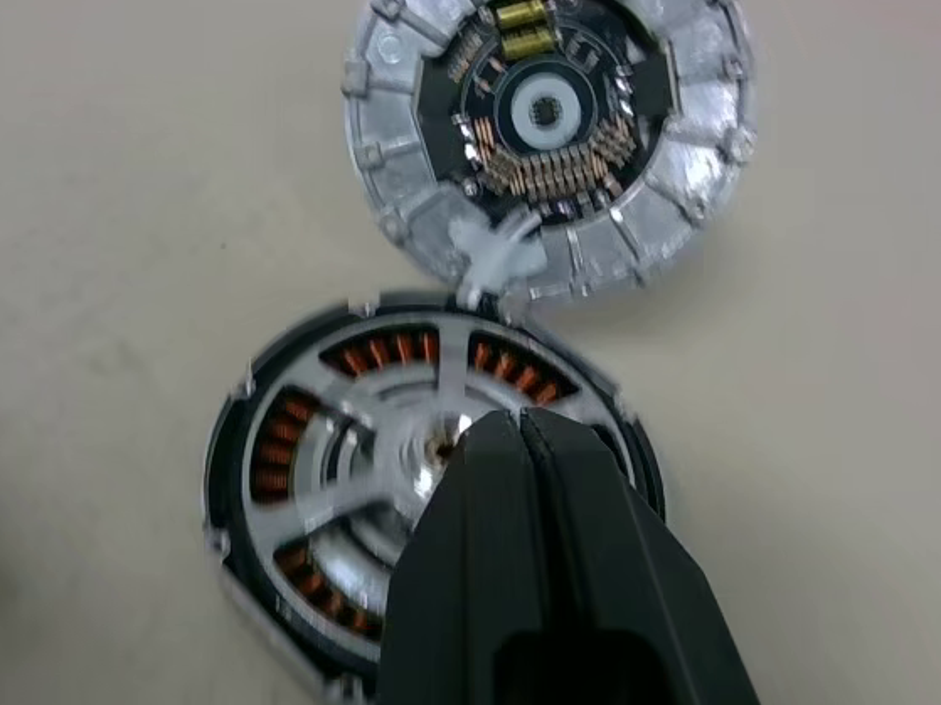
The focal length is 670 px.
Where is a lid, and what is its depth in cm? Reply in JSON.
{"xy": [551, 108], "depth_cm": 15.8}
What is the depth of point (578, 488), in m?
0.071
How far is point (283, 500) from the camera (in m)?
0.129
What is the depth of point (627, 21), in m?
0.148
